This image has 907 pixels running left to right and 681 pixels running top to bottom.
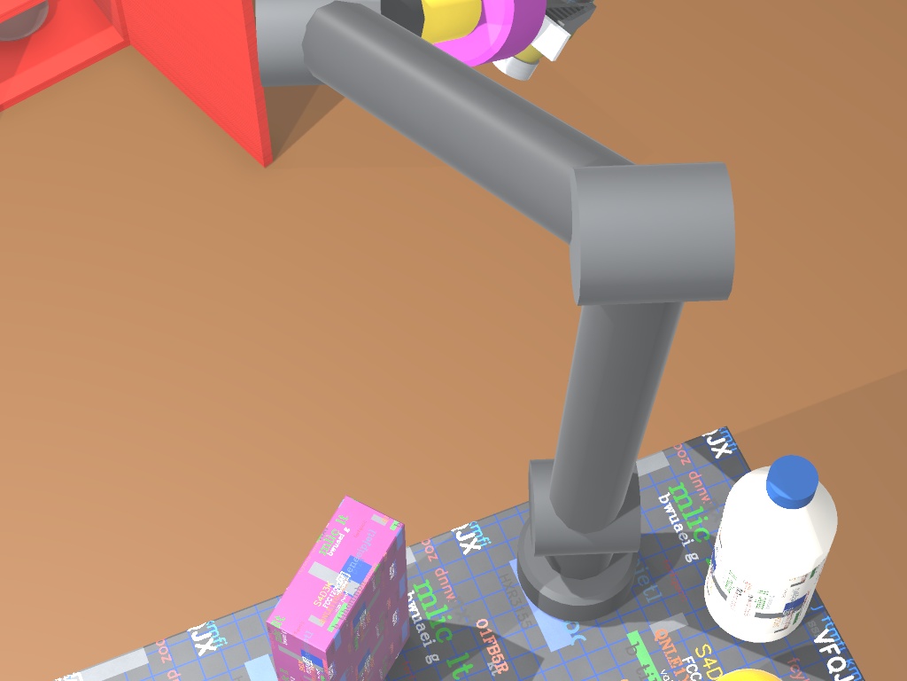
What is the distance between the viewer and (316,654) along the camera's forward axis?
1.189m

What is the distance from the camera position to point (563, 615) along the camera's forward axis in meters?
1.364

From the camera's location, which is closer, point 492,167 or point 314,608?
point 492,167

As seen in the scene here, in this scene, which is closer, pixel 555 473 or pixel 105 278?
pixel 555 473

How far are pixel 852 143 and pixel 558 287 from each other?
43.1 centimetres

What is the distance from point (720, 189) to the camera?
88.1 centimetres

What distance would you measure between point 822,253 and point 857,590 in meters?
0.444

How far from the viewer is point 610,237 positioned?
874mm

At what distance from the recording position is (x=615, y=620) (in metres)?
1.374

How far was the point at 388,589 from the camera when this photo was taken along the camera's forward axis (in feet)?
4.107

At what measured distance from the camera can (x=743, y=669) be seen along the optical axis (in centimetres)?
130.8

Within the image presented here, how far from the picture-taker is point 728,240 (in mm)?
876

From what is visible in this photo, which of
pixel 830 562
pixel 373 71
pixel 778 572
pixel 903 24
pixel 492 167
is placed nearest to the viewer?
pixel 492 167

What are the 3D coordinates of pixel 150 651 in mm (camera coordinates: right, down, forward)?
(-201, 205, 1363)

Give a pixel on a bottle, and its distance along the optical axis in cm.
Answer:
[770, 550], 125.7 cm

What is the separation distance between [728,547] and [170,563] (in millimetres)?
1134

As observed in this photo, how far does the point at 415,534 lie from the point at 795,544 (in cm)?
109.9

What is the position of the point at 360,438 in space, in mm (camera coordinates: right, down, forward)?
(-107, 113, 2380)
